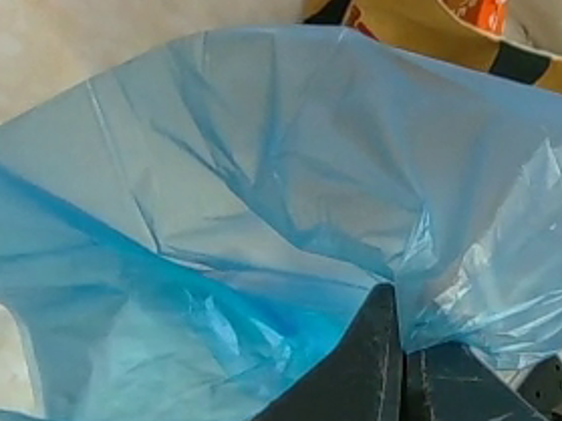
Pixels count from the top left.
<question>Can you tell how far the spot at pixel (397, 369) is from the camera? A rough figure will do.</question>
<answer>I'd say 10 centimetres.</answer>
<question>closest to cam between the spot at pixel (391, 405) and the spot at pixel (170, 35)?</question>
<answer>Closer: the spot at pixel (391, 405)</answer>
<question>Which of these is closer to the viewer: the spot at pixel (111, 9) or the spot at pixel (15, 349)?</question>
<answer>The spot at pixel (15, 349) is closer.</answer>
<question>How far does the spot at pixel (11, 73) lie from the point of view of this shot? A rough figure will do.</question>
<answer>Maybe 54 centimetres.</answer>
